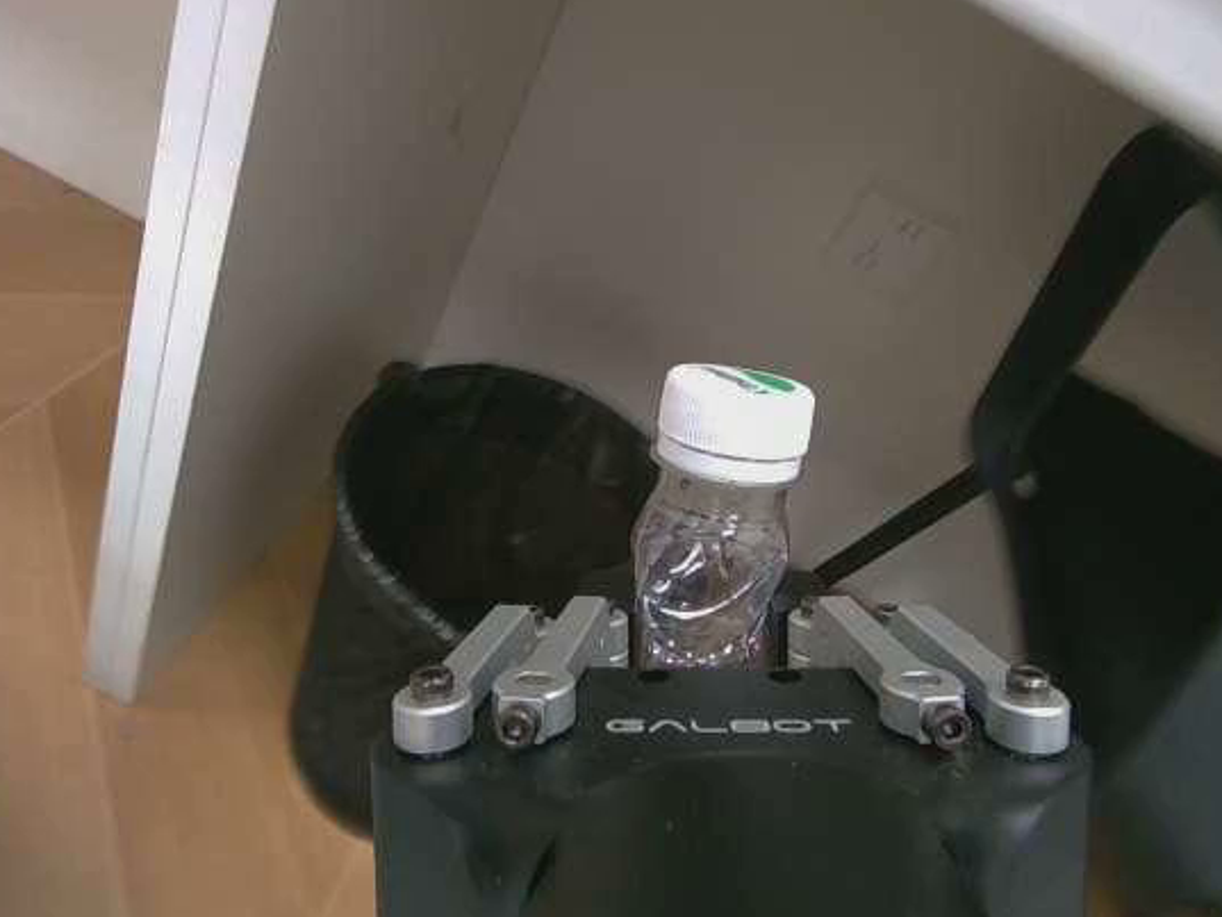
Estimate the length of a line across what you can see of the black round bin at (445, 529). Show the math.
Physical size ≈ 25.2 cm
Opposite edges: (301, 675), (581, 392)
Size in pixels = √((581 - 301)² + (675 - 392)²) = 398 px
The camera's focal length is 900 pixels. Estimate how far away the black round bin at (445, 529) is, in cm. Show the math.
Depth = focal length · physical size / size in pixels = 900 · 25.2 / 398 = 57.0 cm
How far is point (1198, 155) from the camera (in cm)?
46.8
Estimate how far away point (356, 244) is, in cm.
54.5
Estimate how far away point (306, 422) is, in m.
0.63
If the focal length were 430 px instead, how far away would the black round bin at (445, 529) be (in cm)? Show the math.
Depth = focal length · physical size / size in pixels = 430 · 25.2 / 398 = 27.2 cm
